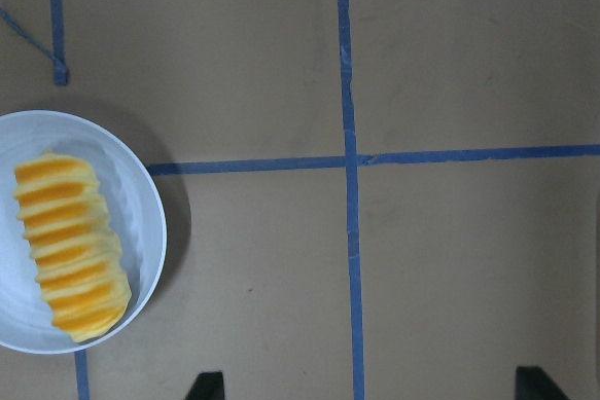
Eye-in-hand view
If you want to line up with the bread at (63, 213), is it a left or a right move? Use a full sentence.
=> With respect to the fingers, the bread at (63, 213) is located on the left.
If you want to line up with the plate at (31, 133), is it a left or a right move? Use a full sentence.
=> With respect to the fingers, the plate at (31, 133) is located on the left.
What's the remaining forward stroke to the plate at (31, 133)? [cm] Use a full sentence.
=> Along where the gripper points, the separation between its tips and the plate at (31, 133) is 24.9 cm.
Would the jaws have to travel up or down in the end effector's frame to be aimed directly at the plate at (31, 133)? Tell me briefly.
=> You'd move up.
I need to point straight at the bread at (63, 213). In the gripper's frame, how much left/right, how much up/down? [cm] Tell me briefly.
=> It's 22.1 cm left and 3.0 cm up.
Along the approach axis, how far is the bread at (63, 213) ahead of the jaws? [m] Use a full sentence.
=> Along the tool axis, the bread at (63, 213) sits beyond the tool tip by 0.215 m.
